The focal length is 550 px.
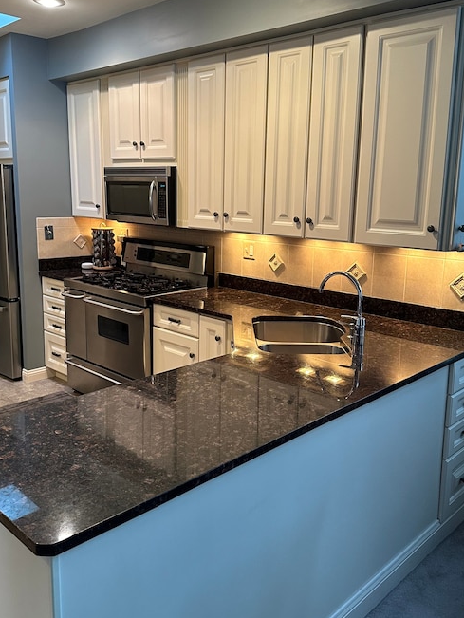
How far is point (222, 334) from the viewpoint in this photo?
9.62 feet

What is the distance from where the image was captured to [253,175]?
3.00 m

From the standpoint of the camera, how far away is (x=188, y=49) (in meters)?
3.06

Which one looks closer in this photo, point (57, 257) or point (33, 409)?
point (33, 409)

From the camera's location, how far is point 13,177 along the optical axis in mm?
4036

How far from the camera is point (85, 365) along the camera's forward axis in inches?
153

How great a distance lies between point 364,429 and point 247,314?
1.14 meters

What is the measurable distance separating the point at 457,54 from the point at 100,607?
2.23 m

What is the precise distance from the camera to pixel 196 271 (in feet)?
12.2

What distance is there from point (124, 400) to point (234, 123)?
6.16ft

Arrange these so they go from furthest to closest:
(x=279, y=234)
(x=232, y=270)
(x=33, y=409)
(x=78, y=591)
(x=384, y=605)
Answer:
(x=232, y=270)
(x=279, y=234)
(x=384, y=605)
(x=33, y=409)
(x=78, y=591)

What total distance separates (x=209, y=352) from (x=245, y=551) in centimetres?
157

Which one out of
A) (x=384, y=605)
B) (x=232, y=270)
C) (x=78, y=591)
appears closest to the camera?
(x=78, y=591)

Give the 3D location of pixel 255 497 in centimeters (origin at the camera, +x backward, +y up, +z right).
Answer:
(-153, -51, 6)

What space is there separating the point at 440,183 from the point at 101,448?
1715 mm

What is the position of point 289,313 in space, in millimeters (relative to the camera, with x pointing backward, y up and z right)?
(-2945, -24, 307)

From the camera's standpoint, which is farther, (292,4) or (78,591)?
(292,4)

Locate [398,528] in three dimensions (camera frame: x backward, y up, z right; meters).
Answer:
(-2.22, -0.86, 0.65)

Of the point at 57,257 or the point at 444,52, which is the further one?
the point at 57,257

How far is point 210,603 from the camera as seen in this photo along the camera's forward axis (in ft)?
4.73

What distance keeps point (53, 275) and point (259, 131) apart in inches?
80.6

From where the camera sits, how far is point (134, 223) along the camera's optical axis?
4055 millimetres

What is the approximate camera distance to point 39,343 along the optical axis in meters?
4.37
